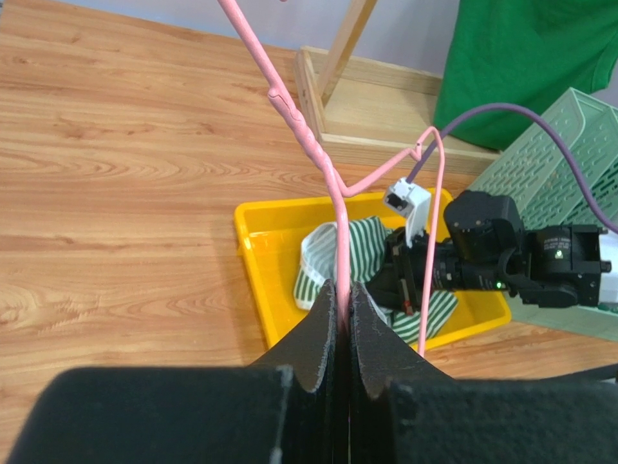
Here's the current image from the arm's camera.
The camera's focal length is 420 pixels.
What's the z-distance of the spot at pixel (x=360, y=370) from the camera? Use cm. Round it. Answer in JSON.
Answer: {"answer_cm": 7}
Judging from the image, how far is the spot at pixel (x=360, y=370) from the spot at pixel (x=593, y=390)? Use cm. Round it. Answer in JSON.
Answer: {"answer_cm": 5}
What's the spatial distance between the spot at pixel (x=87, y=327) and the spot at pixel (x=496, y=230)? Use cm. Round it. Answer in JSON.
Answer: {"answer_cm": 45}
